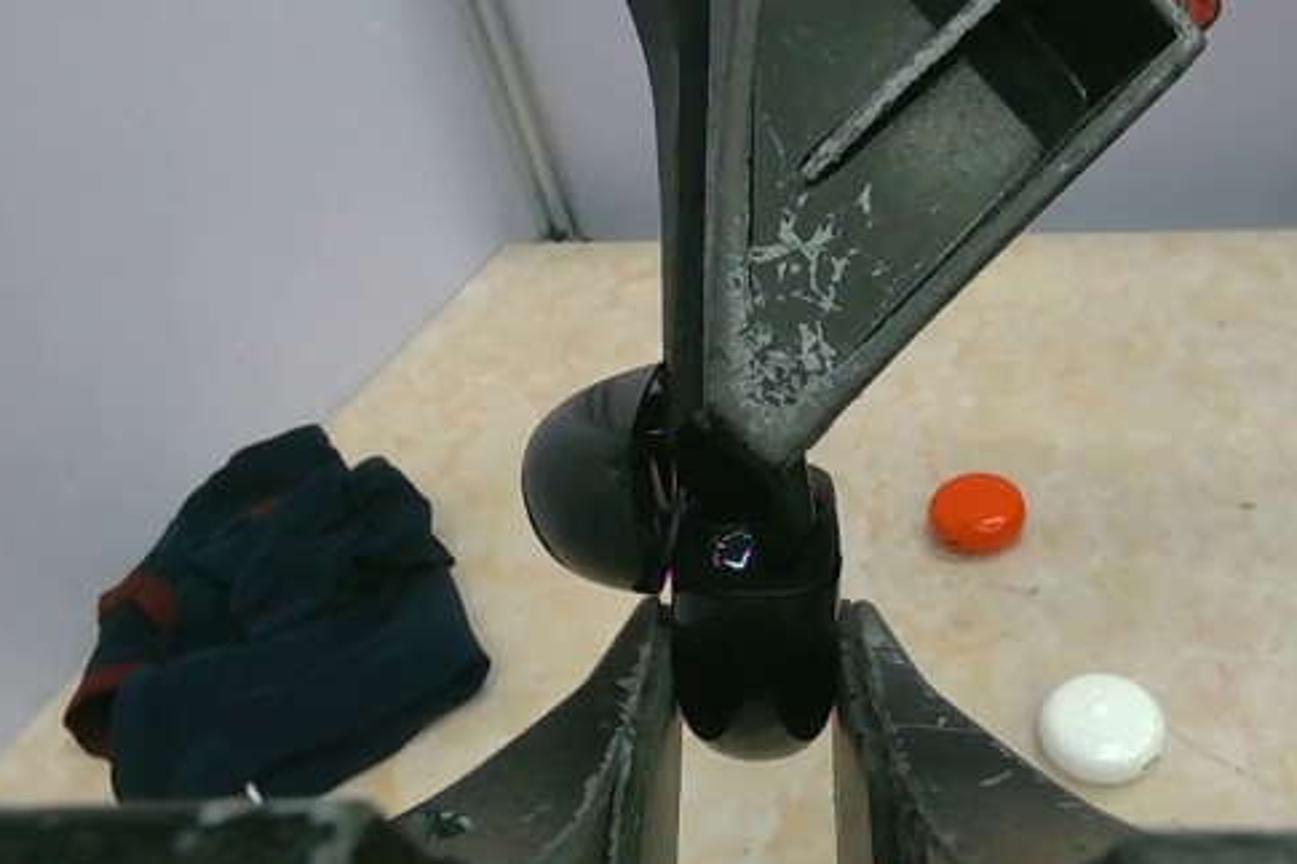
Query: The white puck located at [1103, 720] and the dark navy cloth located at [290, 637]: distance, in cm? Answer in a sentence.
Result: The distance from the white puck located at [1103, 720] to the dark navy cloth located at [290, 637] is 38.6 centimetres.
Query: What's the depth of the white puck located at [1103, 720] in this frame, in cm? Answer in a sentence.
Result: The range from the camera to the white puck located at [1103, 720] is 41.8 centimetres.
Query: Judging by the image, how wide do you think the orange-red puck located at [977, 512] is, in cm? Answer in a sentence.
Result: The breadth of the orange-red puck located at [977, 512] is about 4.8 centimetres.
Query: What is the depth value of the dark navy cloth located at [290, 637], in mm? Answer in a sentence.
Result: The dark navy cloth located at [290, 637] has a depth from the camera of 519 millimetres.
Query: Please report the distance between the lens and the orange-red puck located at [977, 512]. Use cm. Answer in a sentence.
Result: The orange-red puck located at [977, 512] has a depth from the camera of 52.7 centimetres.
